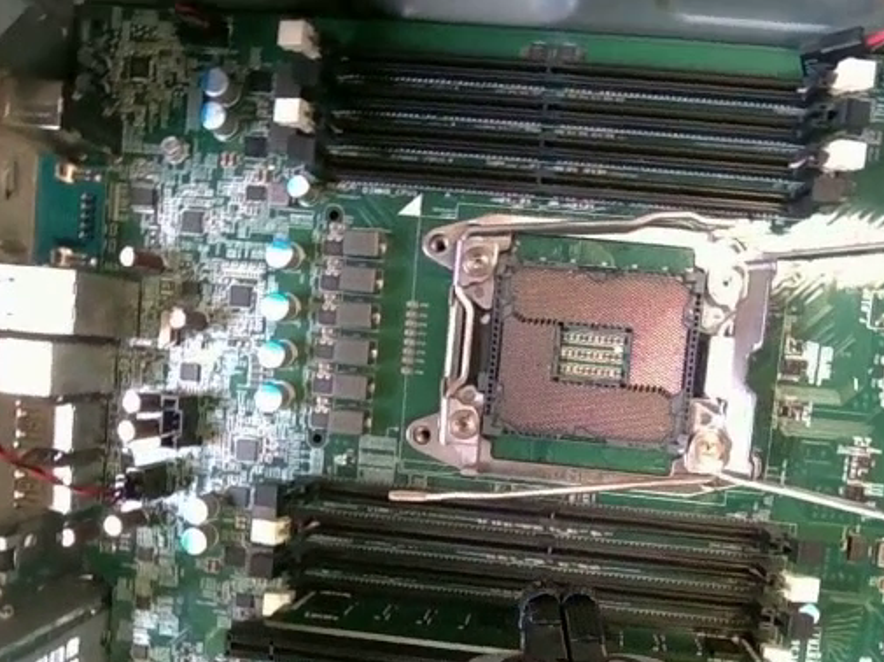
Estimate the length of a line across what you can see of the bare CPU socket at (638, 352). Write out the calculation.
Physical size ~ 8.4 cm
Endpoints: (447, 335), (747, 362)
Size in the image = sqrt((747 - 447)**2 + (362 - 335)**2) = 301 px
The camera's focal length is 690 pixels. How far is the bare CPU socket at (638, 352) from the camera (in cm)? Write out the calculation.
Depth = focal length * physical size / size in the image = 690 * 8.4 / 301 = 19.3 cm
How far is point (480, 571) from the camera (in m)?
0.20
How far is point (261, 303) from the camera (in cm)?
20.5
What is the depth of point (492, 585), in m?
0.20
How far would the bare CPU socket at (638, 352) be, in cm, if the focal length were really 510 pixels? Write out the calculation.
Depth = focal length * physical size / size in the image = 510 * 8.4 / 301 = 14.2 cm
